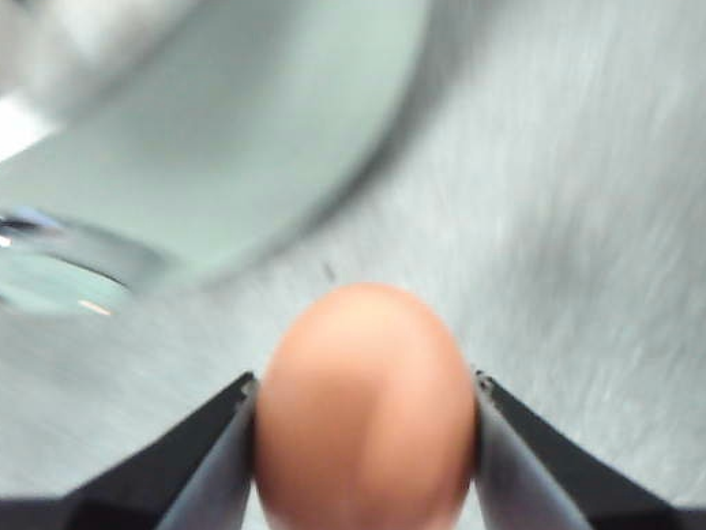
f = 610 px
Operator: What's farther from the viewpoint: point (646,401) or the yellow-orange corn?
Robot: not in view
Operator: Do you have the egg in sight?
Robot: yes
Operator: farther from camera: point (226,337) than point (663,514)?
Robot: yes
